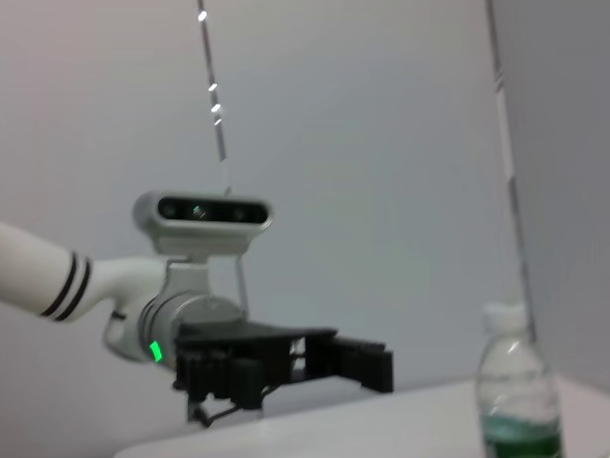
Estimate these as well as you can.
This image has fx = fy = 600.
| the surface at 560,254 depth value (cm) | 79.1 |
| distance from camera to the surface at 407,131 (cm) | 85.1 |
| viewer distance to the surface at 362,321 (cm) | 85.3 |
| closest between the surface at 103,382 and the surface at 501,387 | surface at 501,387 |
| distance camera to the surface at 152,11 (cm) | 80.2 |
